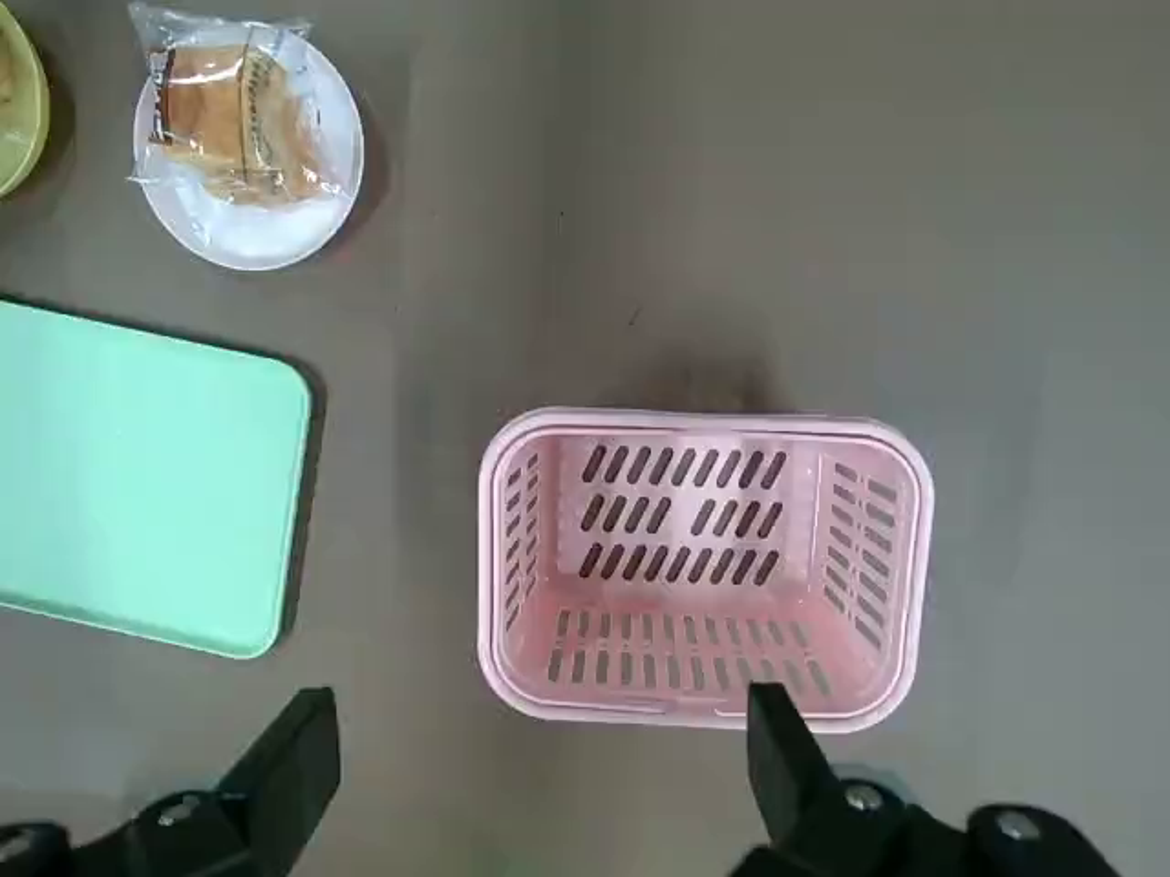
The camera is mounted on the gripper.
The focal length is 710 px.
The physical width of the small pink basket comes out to 275 millimeters.
